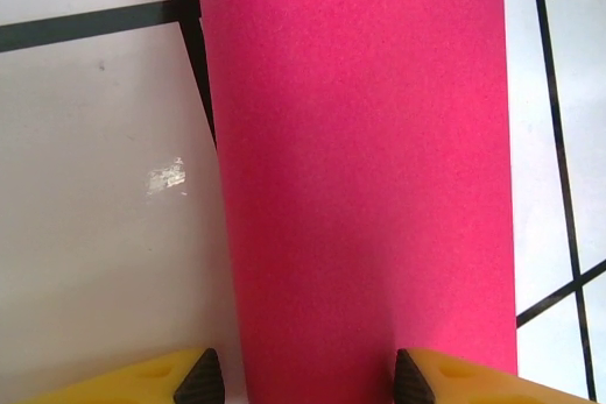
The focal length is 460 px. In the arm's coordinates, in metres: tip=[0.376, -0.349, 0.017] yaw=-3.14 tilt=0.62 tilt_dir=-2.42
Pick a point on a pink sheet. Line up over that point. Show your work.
Pink sheet: at (356, 40)
Where the gripper would land: (305, 368)
Gap right in the image ≈ 0.007 m
Gap up in the image ≈ 0.065 m
Image right, in the arm's axes = (cos(yaw), sin(yaw)) = (cos(-3.14), sin(-3.14)) = (-1.000, -0.002)
Image up, in the arm's axes = (-sin(yaw), cos(yaw)) = (0.002, -1.000)
Move = gap right × image right + gap up × image up = 0.007 × (-1.000, -0.002) + 0.065 × (0.002, -1.000) = (-0.007, -0.065) m
Goal = tip + move = (0.376, -0.349) + (-0.007, -0.065) = (0.369, -0.414) m
Distance to move = √((-0.007)² + (-0.065)²) = 0.065 m
Lined up before the move (within 0.02 m)? 0.065 ≥ 0.02, so no
